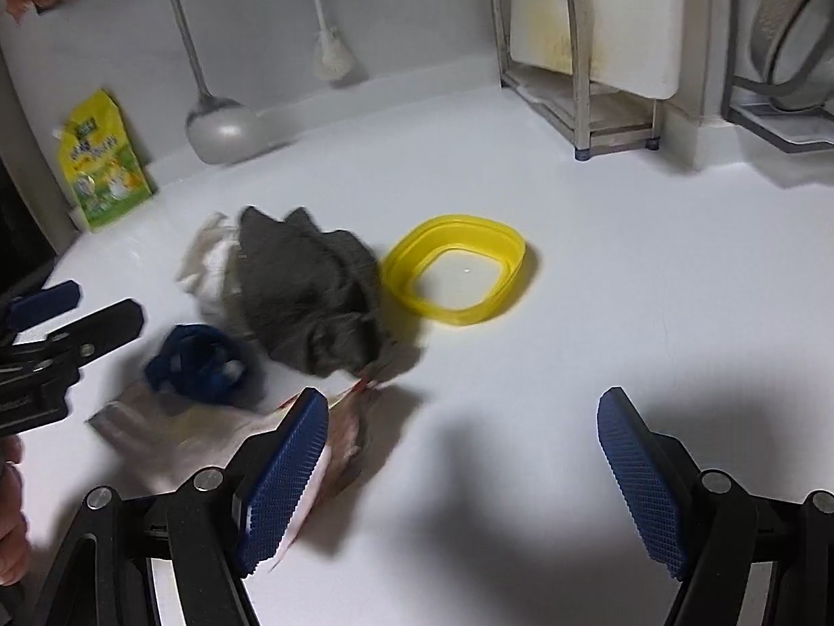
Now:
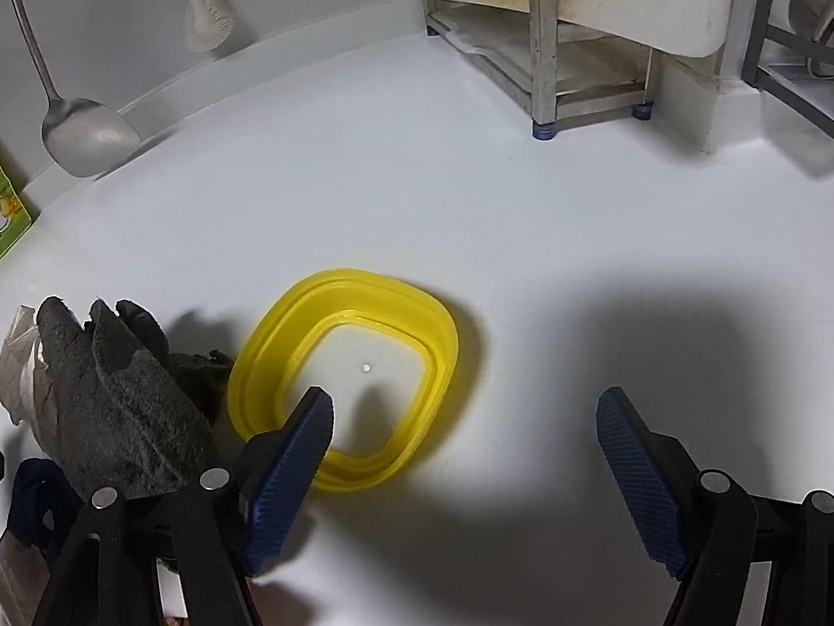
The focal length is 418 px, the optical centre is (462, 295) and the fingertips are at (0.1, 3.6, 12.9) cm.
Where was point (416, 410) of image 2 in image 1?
[495, 291]
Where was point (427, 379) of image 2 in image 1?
[503, 276]
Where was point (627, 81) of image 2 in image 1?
[641, 122]
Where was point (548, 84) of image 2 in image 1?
[584, 122]
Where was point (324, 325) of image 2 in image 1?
[439, 250]
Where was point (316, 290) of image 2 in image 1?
[437, 227]
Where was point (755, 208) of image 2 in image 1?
[725, 204]
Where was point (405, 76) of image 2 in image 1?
[485, 117]
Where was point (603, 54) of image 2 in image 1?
[625, 104]
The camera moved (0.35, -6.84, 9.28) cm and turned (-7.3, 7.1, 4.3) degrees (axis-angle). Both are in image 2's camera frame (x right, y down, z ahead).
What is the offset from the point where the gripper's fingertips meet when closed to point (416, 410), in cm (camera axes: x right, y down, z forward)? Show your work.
Match in image 1: (495, 291)
Lens distortion: small
With the camera's turn undone = (495, 291) rotated by (7.3, -7.1, -4.3) degrees = (441, 237)
Parallax in y = 237 − 410 = -173 px
Pixels from centre = 237 − 295 = -58 px
Depth = (focal length × move down − pixels from centre × move ahead) / parallax = (418 × (-6.84) − (-58) × 9.28) / (-173) = (-2859.12 − (-538.24)) / (-173) = -2320.88 / (-173) = 13.4 cm
Right of the camera = (x − centre x) × depth / focal length = (416 − 462) × 13.4 / 418 = -1.5 cm
Down from the camera = (y − centre y) × depth / focal length = (410 − 295) × 13.4 / 418 = 3.7 cm
From the fingertips = (right, down, depth) − fingertips = (-1.5, 3.7, 13.4) − (0.1, 3.6, 12.9) = (-1.6, 0.1, 0.5) cm
Between the fingers? yes
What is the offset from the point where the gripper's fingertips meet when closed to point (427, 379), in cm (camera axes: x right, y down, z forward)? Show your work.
Match in image 1: (503, 276)
Lens distortion: small
With the camera's turn undone = (503, 276) rotated by (7.3, -7.1, -4.3) degrees = (448, 221)
Parallax in y = 221 − 379 = -158 px
Pixels from centre = 221 − 295 = -74 px
Depth = (focal length × move down − pixels from centre × move ahead) / parallax = (418 × (-6.84) − (-74) × 9.28) / (-158) = (-2859.12 − (-686.72)) / (-158) = -2172.4 / (-158) = 13.7 cm
Right of the camera = (x − centre x) × depth / focal length = (427 − 462) × 13.7 / 418 = -1.1 cm
Down from the camera = (y − centre y) × depth / focal length = (379 − 295) × 13.7 / 418 = 2.8 cm
From the fingertips = (right, down, depth) − fingertips = (-1.1, 2.8, 13.7) − (0.1, 3.6, 12.9) = (-1.2, -0.8, 0.8) cm
Between the fingers? maybe
